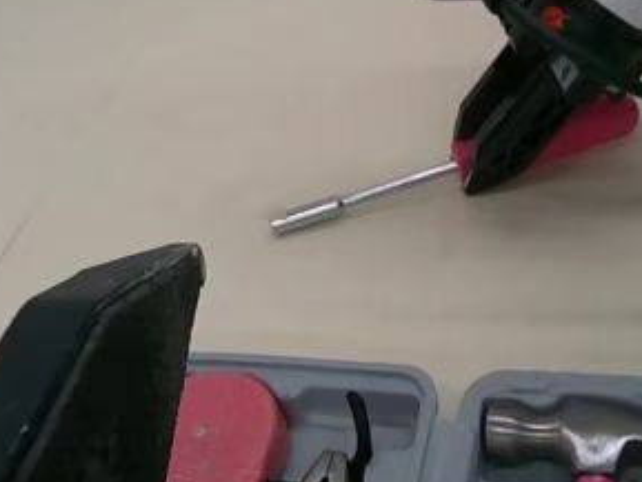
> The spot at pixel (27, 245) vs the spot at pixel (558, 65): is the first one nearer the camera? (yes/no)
no
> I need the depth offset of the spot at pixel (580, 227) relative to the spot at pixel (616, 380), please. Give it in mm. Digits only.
70
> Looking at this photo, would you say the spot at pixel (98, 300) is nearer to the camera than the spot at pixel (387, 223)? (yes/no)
yes
